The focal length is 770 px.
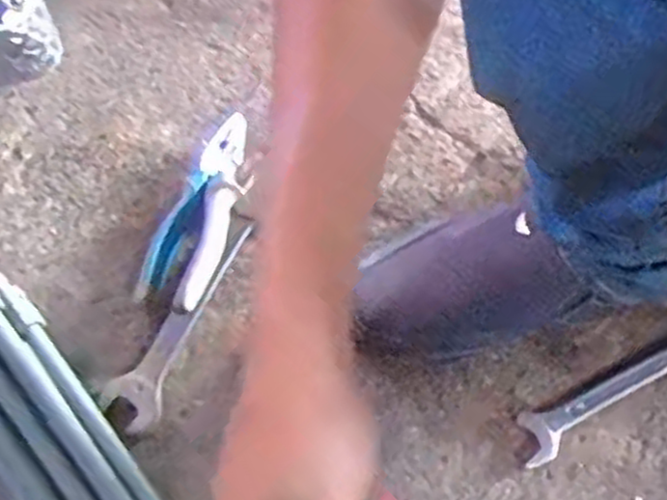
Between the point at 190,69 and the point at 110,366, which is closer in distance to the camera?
the point at 110,366

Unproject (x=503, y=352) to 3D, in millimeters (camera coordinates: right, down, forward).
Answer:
(118, 71, 533)

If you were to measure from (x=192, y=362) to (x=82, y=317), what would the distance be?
0.09 m

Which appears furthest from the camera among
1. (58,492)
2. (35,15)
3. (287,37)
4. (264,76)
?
(264,76)

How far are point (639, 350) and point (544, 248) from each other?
108mm

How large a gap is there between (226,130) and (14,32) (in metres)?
0.18

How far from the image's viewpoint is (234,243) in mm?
563

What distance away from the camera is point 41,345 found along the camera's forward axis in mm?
504

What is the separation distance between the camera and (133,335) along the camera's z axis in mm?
540

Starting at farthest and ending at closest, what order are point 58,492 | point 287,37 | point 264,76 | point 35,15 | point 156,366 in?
point 264,76 → point 35,15 → point 156,366 → point 58,492 → point 287,37

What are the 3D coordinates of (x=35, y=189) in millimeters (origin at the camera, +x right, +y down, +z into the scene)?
(-233, -48, 608)

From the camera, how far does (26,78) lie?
2.201ft

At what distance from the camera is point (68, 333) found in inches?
21.52

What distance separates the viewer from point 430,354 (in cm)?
50.3

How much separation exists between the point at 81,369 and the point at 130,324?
0.143 feet

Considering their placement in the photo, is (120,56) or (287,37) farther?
(120,56)

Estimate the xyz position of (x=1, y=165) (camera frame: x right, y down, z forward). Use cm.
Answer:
(-26.4, -6.8, 61.8)

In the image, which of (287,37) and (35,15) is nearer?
(287,37)

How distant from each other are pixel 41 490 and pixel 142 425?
0.07 meters

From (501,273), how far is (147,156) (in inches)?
12.04

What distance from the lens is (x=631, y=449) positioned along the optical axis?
19.47 inches

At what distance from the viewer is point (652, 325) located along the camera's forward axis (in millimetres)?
537

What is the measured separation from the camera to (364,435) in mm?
308
